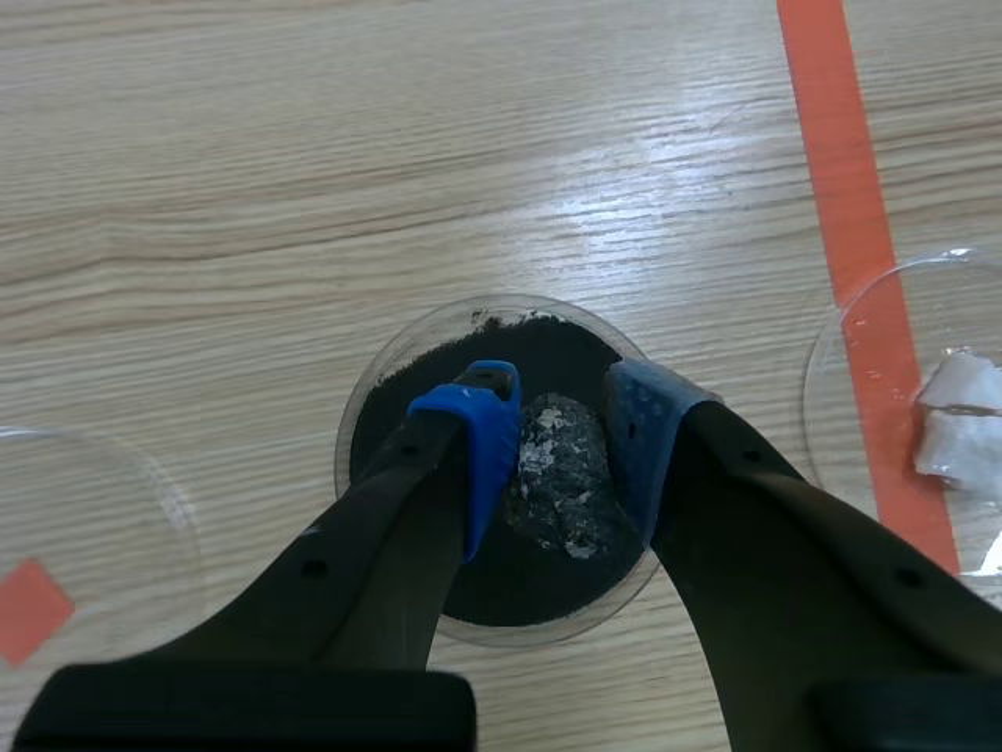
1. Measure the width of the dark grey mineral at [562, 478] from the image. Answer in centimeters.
roughly 2.5 cm
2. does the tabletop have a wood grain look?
yes, light wood grain
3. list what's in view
gripper fingers, dark grey rock, clear dishes, black powder, white pieces, red tape, table
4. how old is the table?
Can't tell the table's age from a photo.
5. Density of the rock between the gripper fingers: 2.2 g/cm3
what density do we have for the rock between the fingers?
It's listed as 2.2 g/cm3.
